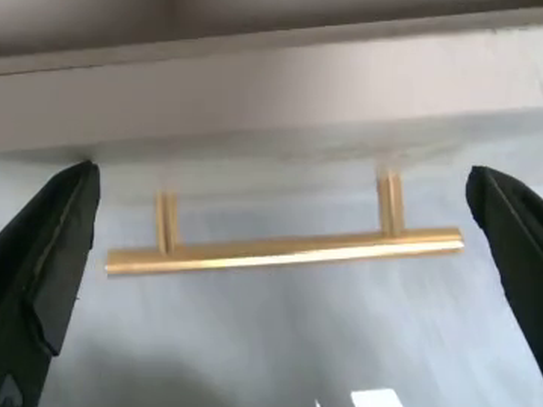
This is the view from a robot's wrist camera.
measured depth of the point at (x=200, y=377)	276 millimeters
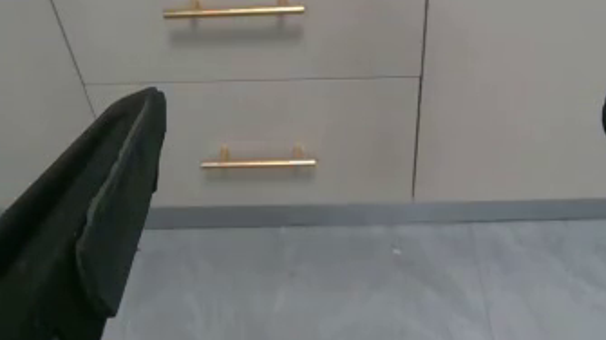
measured depth of the point at (x=308, y=160)	813 millimeters
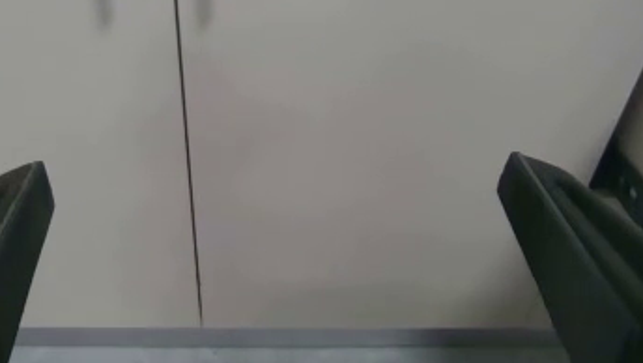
measured depth of the point at (x=432, y=227)	689 millimeters
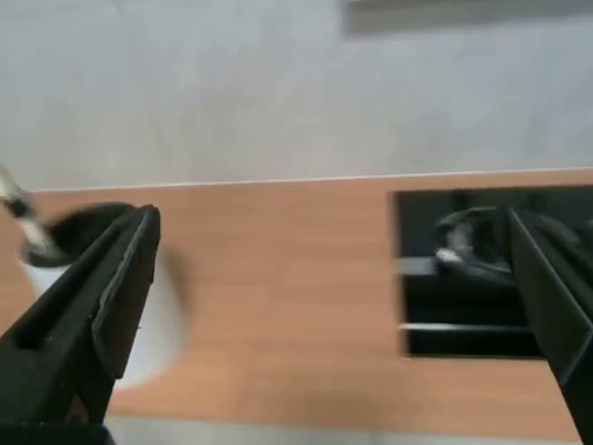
measured depth of the point at (x=414, y=300)	640 millimeters
